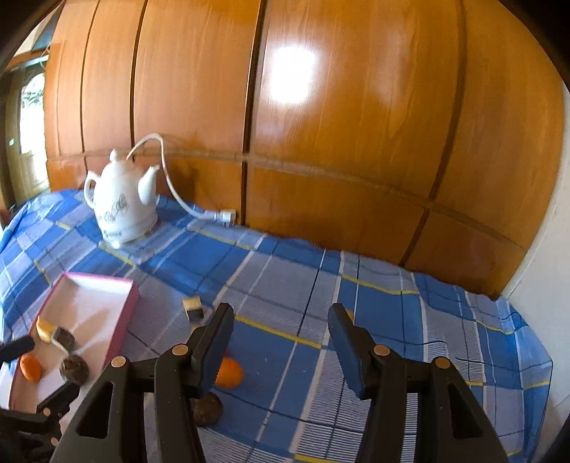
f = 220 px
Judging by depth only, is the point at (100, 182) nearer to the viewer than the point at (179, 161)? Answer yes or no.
yes
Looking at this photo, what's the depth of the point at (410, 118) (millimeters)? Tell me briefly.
Estimated at 285 millimetres.
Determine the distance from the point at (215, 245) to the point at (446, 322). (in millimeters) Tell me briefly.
I'd say 492 millimetres.
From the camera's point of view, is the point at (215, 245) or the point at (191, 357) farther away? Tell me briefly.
The point at (215, 245) is further.
